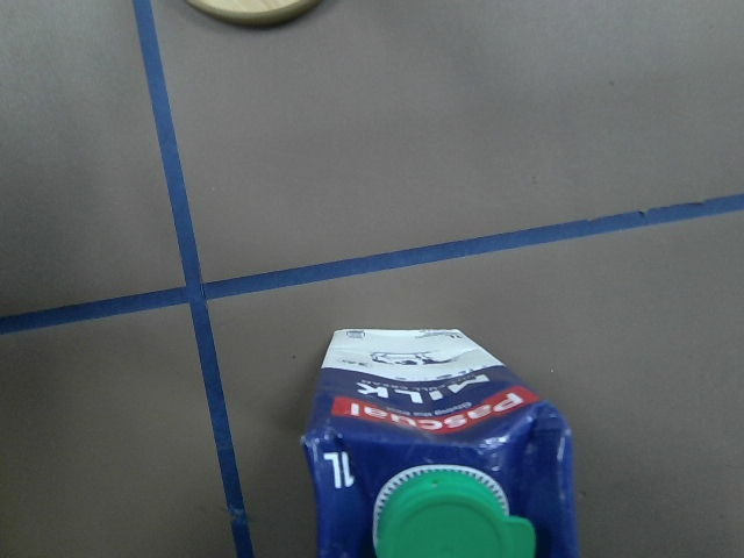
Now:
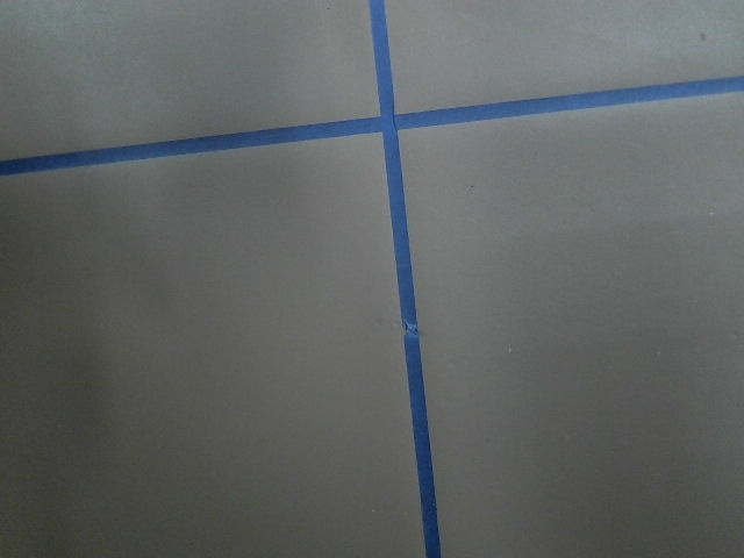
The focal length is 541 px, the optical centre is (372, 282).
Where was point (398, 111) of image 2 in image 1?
[204, 280]
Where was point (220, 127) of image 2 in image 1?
[6, 308]
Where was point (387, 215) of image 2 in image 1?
[202, 395]
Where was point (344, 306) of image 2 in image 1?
[163, 496]
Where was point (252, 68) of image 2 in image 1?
[36, 239]
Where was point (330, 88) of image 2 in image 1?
[127, 258]
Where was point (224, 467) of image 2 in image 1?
out of view
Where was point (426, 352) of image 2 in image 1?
[256, 539]
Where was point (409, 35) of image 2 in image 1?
[212, 194]
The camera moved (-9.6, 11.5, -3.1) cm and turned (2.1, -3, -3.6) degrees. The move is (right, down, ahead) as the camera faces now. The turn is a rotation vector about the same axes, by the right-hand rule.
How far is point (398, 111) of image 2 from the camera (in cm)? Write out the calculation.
Same point in image 1: (204, 280)
Lens distortion: small
With the camera's turn undone = (204, 280) rotated by (-2.1, 3, 3.6) degrees = (234, 290)
Disparity in y = 290 - 111 = 179 px
Pixels from centre = 290 - 282 = 8 px
Depth = (focal length * move down - pixels from centre * move ahead) / disparity = (541 * 11.5 - 8 * (-3.1)) / 179 = (6221.5 - (-24.8)) / 179 = 6246.3 / 179 = 34.9 cm
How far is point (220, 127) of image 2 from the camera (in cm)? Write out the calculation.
Same point in image 1: (6, 308)
Lens distortion: small
With the camera's turn undone = (6, 308) rotated by (-2.1, 3, 3.6) degrees = (44, 305)
Disparity in y = 305 - 127 = 178 px
Pixels from centre = 305 - 282 = 23 px
Depth = (focal length * move down - pixels from centre * move ahead) / disparity = (541 * 11.5 - 23 * (-3.1)) / 178 = (6221.5 - (-71.3)) / 178 = 6292.8 / 178 = 35.4 cm
